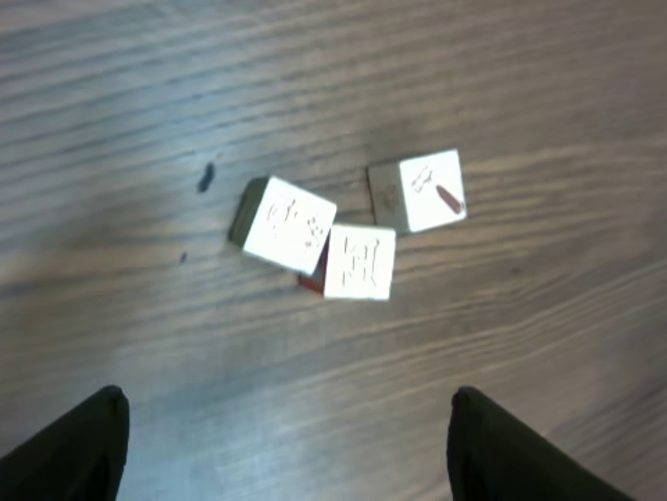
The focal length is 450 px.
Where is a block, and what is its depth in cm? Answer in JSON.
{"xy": [417, 194], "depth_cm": 18.8}
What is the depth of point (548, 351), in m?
0.258
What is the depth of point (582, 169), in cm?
25.3
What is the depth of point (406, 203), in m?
0.187
